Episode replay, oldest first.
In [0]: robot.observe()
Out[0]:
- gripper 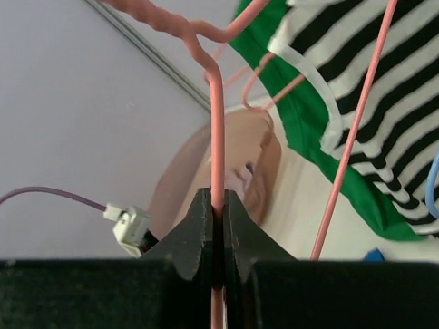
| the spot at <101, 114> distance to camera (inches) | 39 |
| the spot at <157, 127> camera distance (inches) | 43 |
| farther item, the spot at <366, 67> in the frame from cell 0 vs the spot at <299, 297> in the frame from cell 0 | spot at <366, 67> in the frame from cell 0 |
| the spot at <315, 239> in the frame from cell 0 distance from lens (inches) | 26 |
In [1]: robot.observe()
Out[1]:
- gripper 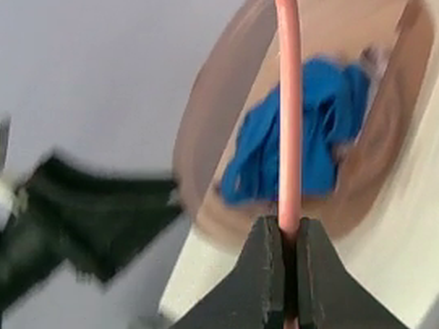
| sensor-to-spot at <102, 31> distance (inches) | 37 |
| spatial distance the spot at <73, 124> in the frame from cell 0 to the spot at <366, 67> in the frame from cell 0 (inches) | 31 |
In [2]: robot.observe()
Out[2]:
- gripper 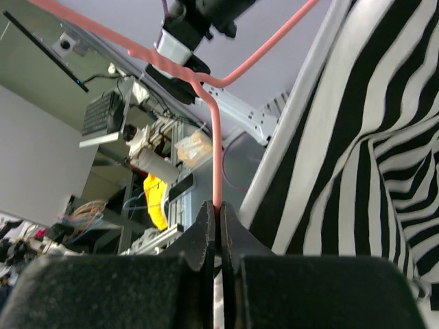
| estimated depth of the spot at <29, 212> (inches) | 74 |
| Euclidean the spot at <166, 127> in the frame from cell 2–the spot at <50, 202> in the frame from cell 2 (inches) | 50 |
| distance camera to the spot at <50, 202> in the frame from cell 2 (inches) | 80 |
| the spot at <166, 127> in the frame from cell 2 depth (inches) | 56 |
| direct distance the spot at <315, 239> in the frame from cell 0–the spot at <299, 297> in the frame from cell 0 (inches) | 26 |
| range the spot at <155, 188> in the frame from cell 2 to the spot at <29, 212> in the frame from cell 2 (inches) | 48 |
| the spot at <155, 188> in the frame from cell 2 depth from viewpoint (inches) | 51 |
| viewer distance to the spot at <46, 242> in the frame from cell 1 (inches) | 20 |
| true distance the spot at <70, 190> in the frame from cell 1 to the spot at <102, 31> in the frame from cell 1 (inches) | 18 |
